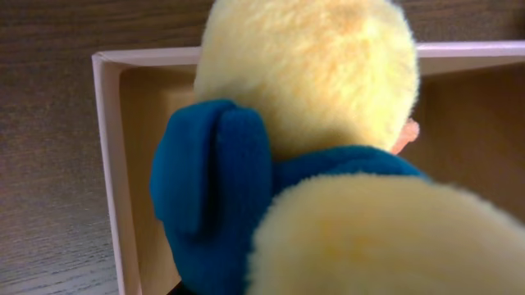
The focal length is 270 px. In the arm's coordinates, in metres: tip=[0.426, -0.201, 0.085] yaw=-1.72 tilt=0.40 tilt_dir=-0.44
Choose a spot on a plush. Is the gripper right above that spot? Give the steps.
Plush: pixel (244, 150)
Going straight down, the gripper lands at: (246, 186)
Offset right in the image ≈ -0.007 m
Offset up in the image ≈ 0.035 m
Image right, in the arm's axes = (cos(yaw), sin(yaw)) = (cos(-1.72), sin(-1.72)) = (-0.149, -0.989)
Image up, in the arm's axes = (-sin(yaw), cos(yaw)) = (0.989, -0.149)
Move = offset right × image right + offset up × image up = -0.007 × (-0.149, -0.989) + 0.035 × (0.989, -0.149) = (0.036, 0.002) m
New position = tip + move = (0.426, -0.201) + (0.036, 0.002) = (0.462, -0.199) m
Distance to move = √(0.036² + 0.002²) = 0.036 m
Lined up (within 0.02 m)? 0.036 ≥ 0.02, so no
